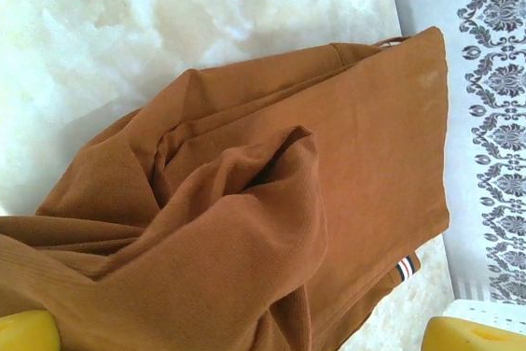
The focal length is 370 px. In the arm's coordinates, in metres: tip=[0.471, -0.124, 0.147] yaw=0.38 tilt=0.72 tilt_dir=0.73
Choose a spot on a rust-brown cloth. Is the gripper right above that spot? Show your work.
Rust-brown cloth: pixel (214, 244)
Going straight down, the gripper lands at: (222, 318)
Error right in the image ≈ 0.004 m
Error up in the image ≈ 0.018 m
Image right, in the arm's axes = (cos(yaw), sin(yaw)) = (cos(0.38), sin(0.38)) = (0.929, 0.371)
Image up, in the arm's axes = (-sin(yaw), cos(yaw)) = (-0.371, 0.929)
Move = error right × image right + error up × image up = 0.004 × (0.929, 0.371) + 0.018 × (-0.371, 0.929) = (-0.003, 0.018) m
Goal = tip + move = (0.471, -0.124) + (-0.003, 0.018) = (0.468, -0.106) m
Length of the move = √((-0.003)² + 0.018²) = 0.018 m
Lined up (within 0.02 m)? 0.018 < 0.02, so yes
